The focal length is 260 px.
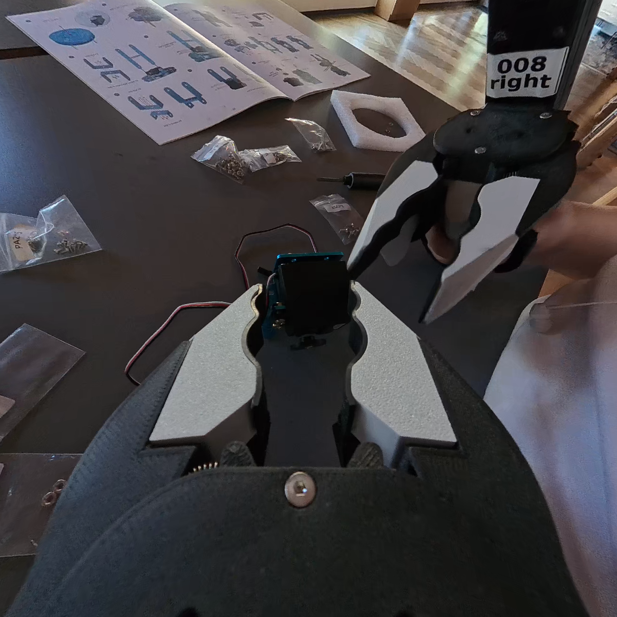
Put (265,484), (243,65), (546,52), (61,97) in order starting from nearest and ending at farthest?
1. (265,484)
2. (546,52)
3. (61,97)
4. (243,65)

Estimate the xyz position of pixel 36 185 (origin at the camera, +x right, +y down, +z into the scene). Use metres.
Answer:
(-0.220, -0.099, 0.209)

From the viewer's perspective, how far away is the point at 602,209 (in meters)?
0.201

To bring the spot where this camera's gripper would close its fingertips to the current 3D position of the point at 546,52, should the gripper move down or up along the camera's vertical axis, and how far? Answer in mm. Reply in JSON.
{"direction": "up", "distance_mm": 124}

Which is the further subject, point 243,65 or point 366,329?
point 243,65

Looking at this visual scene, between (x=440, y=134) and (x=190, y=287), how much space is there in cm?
21.1

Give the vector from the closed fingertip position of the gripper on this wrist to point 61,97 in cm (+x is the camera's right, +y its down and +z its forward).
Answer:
(-25.2, -20.1, 11.1)

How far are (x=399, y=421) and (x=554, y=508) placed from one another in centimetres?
14.1

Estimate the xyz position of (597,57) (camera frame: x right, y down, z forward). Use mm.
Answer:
(5101, -4432, 4569)

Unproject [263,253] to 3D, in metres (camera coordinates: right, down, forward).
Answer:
(-0.039, -0.049, 0.227)

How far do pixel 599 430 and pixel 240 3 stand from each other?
0.795m

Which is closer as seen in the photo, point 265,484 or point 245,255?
point 265,484

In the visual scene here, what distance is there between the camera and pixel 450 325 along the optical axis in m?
0.232

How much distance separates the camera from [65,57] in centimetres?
29.6

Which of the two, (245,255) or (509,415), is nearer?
(509,415)

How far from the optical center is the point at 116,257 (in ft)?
0.639

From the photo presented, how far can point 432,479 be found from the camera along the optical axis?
55 millimetres

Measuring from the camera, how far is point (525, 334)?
0.210 meters

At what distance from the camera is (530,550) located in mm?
45

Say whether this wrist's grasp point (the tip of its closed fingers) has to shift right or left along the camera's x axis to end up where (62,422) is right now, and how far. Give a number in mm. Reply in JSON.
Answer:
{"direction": "left", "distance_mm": 134}

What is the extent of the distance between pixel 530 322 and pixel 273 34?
1.992 feet

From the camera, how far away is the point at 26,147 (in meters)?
0.224

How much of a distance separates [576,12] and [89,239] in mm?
309

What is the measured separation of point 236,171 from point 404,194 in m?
0.178

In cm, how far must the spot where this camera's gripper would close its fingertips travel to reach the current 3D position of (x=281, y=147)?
23.3

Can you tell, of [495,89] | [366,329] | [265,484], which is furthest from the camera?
[495,89]

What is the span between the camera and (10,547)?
0.381 feet
